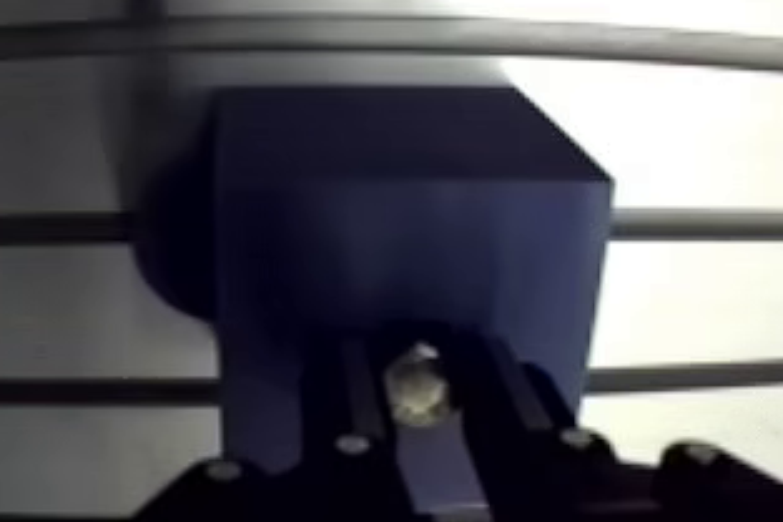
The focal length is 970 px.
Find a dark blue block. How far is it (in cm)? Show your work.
Pixel: (407, 197)
Edges: (217, 278), (598, 278)
Apparent size = 598 - 217 = 381 px
Actual size: about 7.4 cm
Depth = focal length * actual size / apparent size = 970 * 7.4 / 381 = 18.8 cm
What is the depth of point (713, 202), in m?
0.24
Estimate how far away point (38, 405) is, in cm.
27.1
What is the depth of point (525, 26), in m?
0.23
